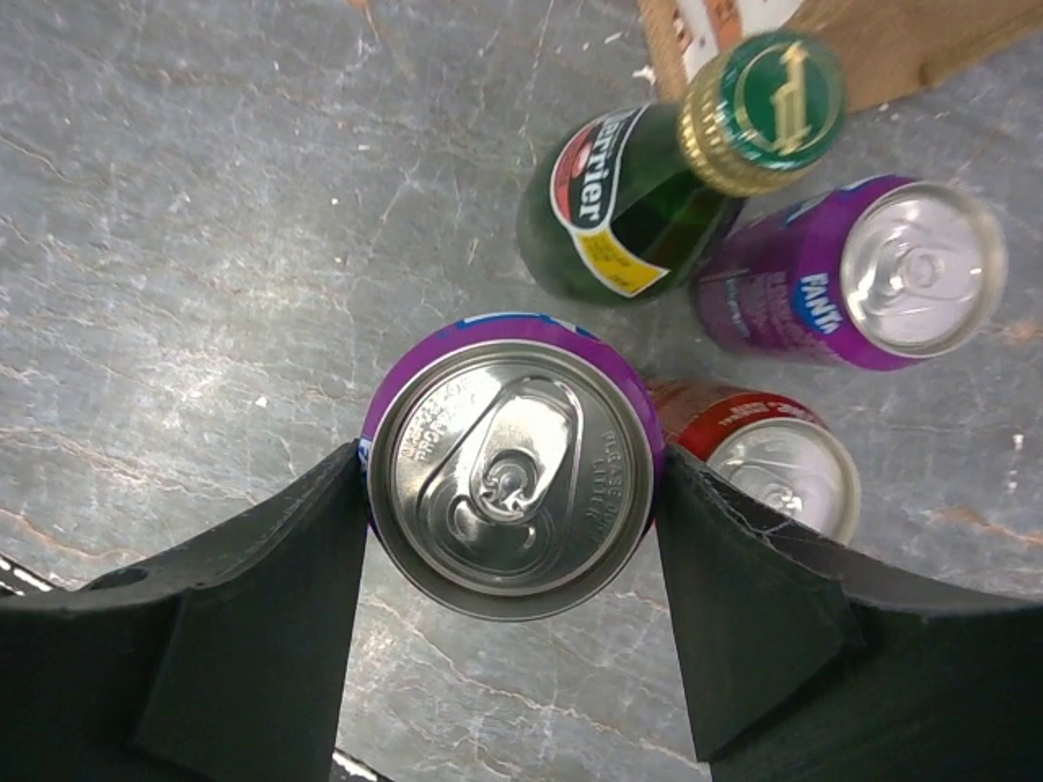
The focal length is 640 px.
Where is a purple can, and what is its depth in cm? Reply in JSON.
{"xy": [512, 448], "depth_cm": 11.8}
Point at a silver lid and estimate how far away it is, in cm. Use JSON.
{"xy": [924, 256], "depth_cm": 19.5}
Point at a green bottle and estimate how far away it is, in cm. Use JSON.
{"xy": [636, 196], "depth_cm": 15.9}
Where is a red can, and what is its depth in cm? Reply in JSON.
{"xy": [761, 440], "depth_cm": 19.5}
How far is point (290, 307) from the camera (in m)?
0.29
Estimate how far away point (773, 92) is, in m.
0.11
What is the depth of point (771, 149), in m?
0.11
